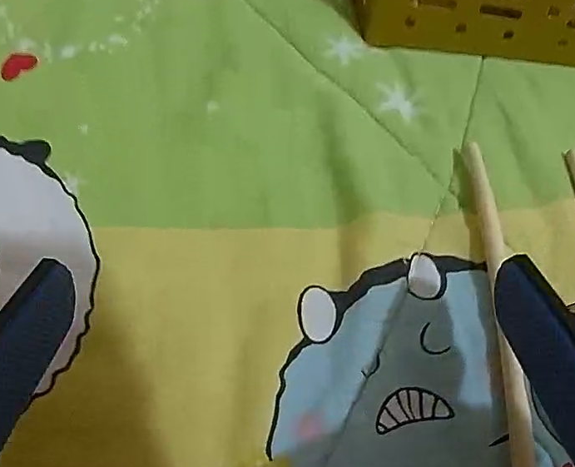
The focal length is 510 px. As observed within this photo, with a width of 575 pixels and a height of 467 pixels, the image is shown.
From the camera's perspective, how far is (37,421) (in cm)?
10.6

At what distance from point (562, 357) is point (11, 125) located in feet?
0.535

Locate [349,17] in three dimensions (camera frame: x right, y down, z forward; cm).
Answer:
(2.5, -8.6, 19.3)

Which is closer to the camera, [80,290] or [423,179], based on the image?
[80,290]

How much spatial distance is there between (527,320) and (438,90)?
107mm

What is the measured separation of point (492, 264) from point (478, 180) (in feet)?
0.099

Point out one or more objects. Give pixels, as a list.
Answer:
- lone chopstick (498,256)

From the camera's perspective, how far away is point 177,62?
0.168 meters

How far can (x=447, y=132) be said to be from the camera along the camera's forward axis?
0.546ft

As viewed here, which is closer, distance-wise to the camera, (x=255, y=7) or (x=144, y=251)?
(x=144, y=251)

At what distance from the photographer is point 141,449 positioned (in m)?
0.108

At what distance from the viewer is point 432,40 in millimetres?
188

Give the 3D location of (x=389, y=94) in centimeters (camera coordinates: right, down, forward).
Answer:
(3.6, -4.8, 17.3)

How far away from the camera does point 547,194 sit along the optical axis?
0.512 ft

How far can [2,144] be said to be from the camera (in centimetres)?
14.3

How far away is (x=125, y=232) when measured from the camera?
0.443 feet

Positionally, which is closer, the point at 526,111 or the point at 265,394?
the point at 265,394

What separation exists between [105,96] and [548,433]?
166 mm
